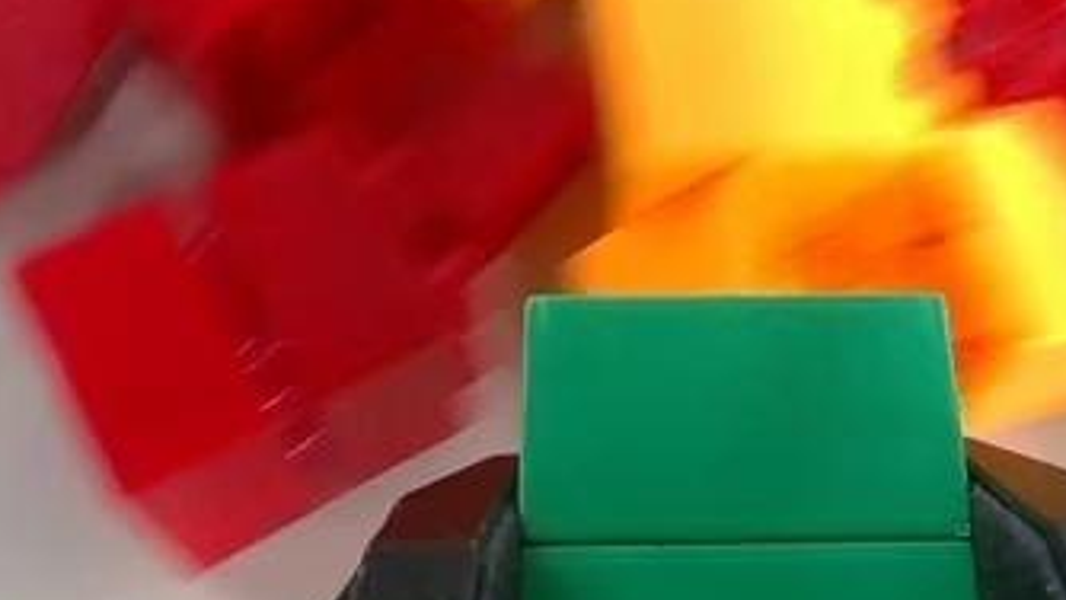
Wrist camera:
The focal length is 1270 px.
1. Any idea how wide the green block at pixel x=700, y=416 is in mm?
roughly 18 mm
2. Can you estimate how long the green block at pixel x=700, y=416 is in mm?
roughly 31 mm
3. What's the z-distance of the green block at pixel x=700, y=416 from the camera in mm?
roughly 91 mm
